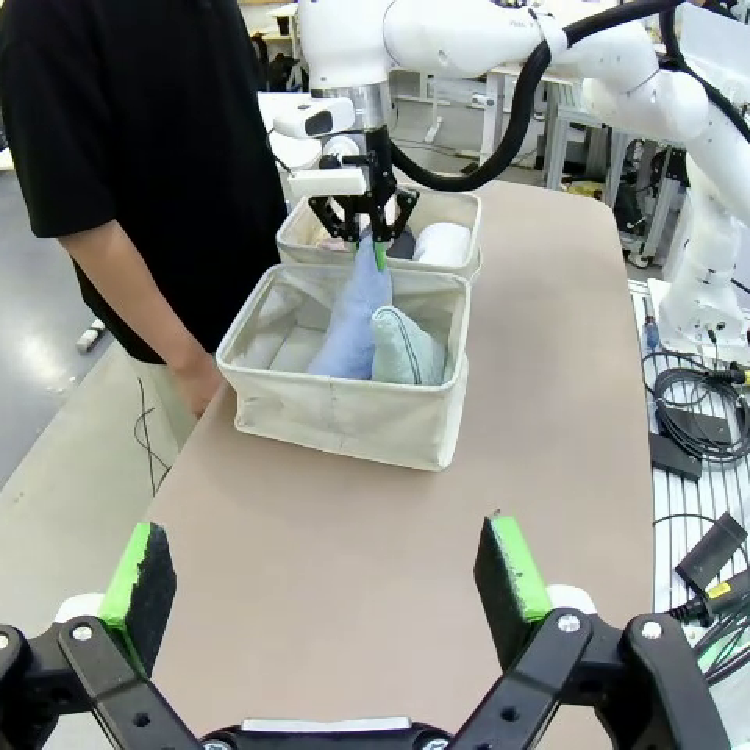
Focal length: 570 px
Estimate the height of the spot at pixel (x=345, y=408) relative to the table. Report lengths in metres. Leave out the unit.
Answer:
0.087
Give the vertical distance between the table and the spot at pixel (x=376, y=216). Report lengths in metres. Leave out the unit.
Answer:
0.231
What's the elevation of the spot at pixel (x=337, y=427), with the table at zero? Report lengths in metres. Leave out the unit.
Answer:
0.049
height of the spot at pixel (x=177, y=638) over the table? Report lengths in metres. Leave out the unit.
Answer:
0.000
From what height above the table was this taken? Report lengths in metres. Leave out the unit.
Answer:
0.568
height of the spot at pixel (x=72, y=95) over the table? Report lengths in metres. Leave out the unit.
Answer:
0.398
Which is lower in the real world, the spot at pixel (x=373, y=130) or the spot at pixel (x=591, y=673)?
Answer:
spot at pixel (x=373, y=130)
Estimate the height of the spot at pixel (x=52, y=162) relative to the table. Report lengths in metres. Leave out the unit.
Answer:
0.335
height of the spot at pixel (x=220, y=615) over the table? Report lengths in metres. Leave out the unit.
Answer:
0.000
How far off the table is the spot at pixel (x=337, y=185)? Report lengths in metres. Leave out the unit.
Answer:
0.308
